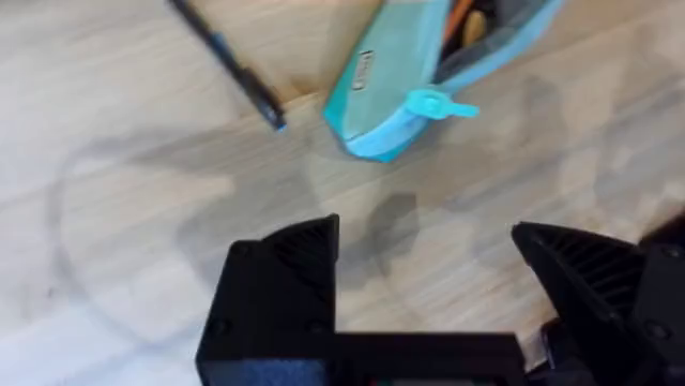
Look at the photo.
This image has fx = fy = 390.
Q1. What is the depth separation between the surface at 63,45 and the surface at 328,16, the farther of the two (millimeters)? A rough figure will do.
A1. 61 mm

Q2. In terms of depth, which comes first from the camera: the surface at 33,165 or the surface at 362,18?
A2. the surface at 33,165

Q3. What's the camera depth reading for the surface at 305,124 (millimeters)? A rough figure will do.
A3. 339 mm

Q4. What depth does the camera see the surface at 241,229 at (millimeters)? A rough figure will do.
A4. 325 mm

